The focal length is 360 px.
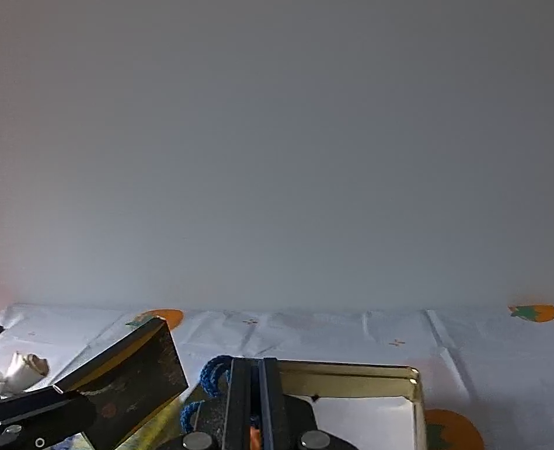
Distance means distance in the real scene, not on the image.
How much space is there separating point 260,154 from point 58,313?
0.496 meters

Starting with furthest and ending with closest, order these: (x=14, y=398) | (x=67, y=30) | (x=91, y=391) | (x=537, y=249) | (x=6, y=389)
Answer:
(x=67, y=30) > (x=537, y=249) > (x=6, y=389) > (x=91, y=391) > (x=14, y=398)

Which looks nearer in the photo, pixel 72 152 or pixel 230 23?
pixel 230 23

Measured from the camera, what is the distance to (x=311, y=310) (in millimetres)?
535

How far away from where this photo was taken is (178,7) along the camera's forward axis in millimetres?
468

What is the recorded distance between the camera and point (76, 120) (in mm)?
544

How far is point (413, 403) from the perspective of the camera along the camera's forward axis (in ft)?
0.905

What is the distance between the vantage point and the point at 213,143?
0.510 meters

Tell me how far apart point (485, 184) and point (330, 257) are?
254 mm

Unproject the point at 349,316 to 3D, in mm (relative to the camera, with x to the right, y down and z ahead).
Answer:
(108, 131, 504)

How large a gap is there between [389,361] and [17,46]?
34.29 inches

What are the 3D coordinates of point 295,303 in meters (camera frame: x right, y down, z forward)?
(0.028, 0.119, 0.539)

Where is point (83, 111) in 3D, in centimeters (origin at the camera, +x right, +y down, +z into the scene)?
(-32.9, -21.0, 53.8)

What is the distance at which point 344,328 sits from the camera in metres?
0.473

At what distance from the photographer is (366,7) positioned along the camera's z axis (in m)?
0.422

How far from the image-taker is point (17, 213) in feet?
2.028

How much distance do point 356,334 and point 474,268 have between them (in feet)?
0.681

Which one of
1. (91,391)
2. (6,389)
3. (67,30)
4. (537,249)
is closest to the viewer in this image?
(91,391)

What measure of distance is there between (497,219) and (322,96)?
11.90 inches

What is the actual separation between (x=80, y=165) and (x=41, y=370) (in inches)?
15.00

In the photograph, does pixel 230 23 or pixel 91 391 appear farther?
pixel 230 23

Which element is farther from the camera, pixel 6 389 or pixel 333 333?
pixel 333 333

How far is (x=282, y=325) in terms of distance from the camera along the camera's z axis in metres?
0.497
